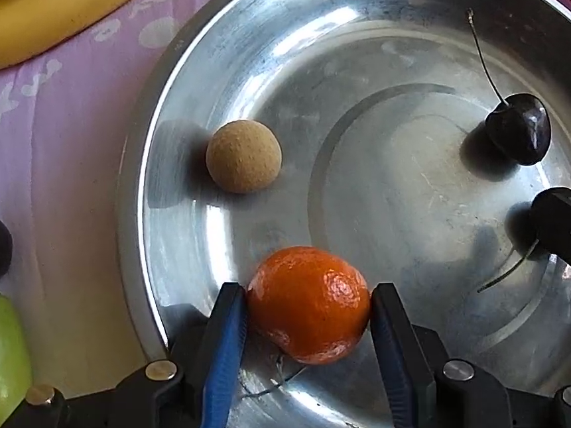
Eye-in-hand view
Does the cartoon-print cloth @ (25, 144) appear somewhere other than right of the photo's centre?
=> yes
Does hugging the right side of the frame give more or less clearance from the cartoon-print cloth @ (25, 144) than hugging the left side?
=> more
